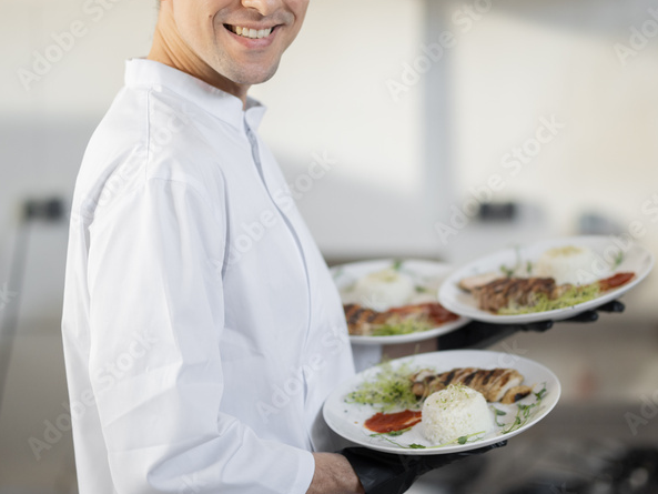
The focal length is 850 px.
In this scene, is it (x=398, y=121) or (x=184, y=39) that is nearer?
(x=184, y=39)

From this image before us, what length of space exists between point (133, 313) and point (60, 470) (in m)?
1.61

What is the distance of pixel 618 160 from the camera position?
2383 mm

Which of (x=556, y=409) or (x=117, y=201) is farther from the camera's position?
(x=556, y=409)

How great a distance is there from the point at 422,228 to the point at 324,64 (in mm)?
553

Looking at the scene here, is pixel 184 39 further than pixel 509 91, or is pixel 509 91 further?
pixel 509 91

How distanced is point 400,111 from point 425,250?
1.36 feet

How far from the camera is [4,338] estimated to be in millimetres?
2621

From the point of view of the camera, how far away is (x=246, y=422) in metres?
0.90

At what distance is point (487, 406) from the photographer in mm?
975

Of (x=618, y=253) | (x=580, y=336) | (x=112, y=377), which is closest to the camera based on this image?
(x=112, y=377)

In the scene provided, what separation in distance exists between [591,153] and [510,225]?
1.01 feet

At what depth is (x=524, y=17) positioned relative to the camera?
2.37 m

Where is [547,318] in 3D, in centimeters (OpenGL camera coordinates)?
(27, -9, -103)

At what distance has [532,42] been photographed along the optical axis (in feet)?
7.81

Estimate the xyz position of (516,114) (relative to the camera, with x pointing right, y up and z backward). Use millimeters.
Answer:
(539, 379, -2417)

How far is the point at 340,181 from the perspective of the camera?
98.8 inches

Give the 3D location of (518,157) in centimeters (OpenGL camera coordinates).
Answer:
(55, 26, -243)

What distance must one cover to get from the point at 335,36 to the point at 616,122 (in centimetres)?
84

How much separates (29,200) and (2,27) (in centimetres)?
50

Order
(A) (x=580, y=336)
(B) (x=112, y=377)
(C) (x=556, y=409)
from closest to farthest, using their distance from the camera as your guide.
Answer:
1. (B) (x=112, y=377)
2. (C) (x=556, y=409)
3. (A) (x=580, y=336)

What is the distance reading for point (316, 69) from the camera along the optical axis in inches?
96.4

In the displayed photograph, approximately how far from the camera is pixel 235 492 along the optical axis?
0.81m
